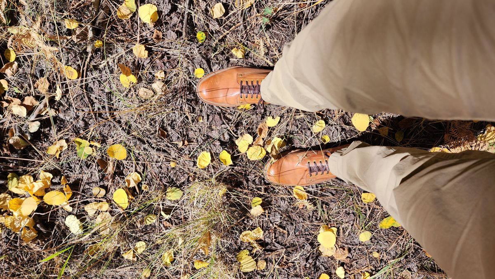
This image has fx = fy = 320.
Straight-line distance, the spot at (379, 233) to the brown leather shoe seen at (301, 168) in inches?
~11.9 in
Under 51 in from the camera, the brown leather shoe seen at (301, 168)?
Yes
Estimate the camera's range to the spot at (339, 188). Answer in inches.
~36.3 in
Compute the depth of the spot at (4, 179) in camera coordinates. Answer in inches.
~34.9 in
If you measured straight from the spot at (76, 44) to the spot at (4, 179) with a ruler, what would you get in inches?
~16.7 in
